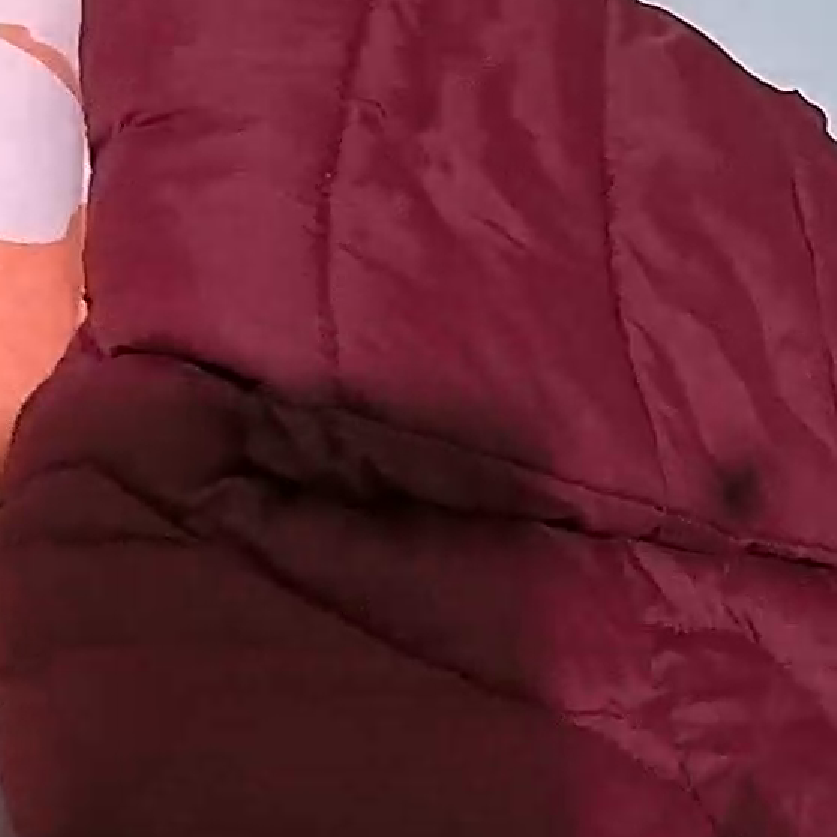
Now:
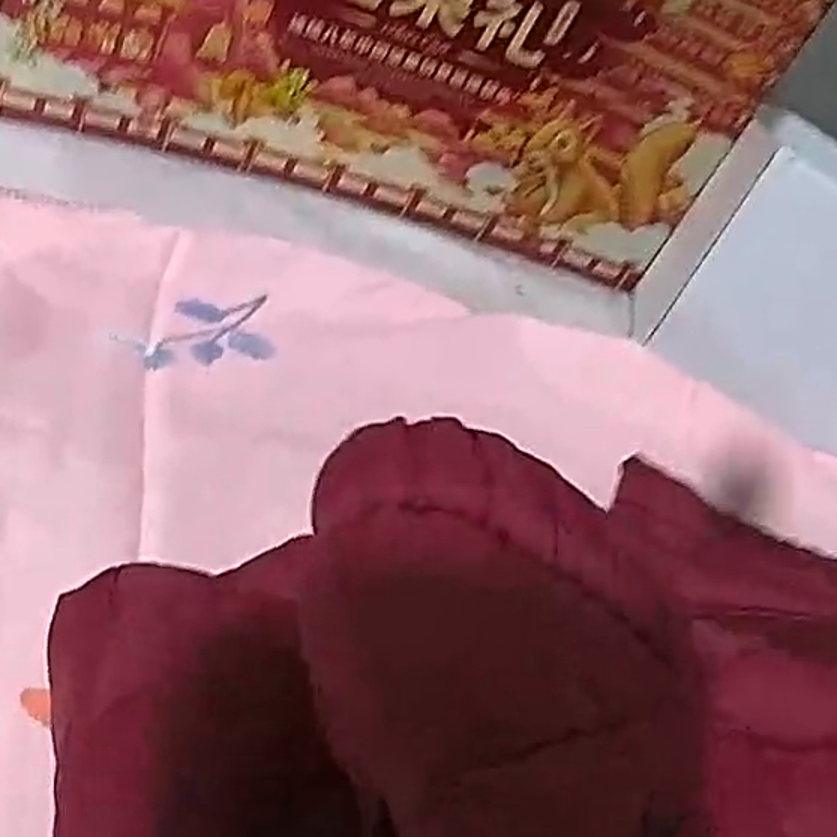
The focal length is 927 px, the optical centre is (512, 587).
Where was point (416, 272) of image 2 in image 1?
out of view
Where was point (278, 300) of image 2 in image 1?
out of view
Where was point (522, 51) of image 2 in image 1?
out of view
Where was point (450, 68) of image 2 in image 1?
out of view
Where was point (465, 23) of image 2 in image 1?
out of view
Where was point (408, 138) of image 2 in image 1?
out of view
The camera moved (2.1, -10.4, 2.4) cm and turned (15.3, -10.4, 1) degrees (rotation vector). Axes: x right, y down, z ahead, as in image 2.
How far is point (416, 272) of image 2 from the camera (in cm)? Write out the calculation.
In image 1: out of view, so can't triangulate
Depth by eye: about 44.5 cm
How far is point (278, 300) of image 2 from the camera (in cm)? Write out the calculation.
In image 1: out of view, so can't triangulate
Depth by eye: about 35.1 cm
